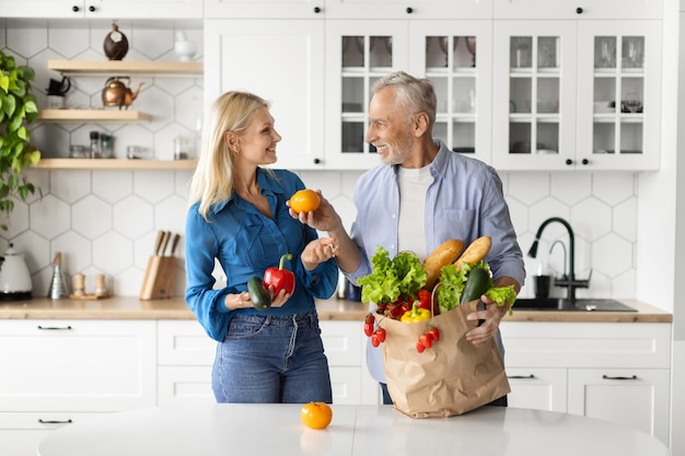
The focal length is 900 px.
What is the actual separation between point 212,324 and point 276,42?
1838mm

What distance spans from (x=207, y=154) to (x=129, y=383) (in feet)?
5.42

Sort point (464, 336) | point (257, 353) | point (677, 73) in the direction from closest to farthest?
point (464, 336) → point (257, 353) → point (677, 73)

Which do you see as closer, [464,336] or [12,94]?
[464,336]

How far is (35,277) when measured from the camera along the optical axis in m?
4.43

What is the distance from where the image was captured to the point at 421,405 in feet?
7.11

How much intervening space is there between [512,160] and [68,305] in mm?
2102

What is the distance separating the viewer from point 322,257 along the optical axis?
254 cm

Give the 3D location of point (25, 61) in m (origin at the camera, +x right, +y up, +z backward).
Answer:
(-1.54, 0.81, -4.37)

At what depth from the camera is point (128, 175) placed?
4.44 m

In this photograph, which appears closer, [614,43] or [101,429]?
[101,429]

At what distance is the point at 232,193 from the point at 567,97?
197cm

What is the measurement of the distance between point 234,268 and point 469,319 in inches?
32.0

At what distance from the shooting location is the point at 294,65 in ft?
13.2

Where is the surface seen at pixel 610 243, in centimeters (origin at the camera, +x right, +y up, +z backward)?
(131, -8, -441)

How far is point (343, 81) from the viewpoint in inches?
159

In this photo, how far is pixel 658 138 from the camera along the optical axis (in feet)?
13.1

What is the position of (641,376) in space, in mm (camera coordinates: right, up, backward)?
(1290, -641, -3871)

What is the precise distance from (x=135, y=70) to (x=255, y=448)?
2.62 meters

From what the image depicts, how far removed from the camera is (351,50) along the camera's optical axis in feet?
13.2

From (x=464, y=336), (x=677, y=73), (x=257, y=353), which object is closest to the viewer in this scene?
(x=464, y=336)

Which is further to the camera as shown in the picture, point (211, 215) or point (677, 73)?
point (677, 73)

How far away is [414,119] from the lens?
266cm
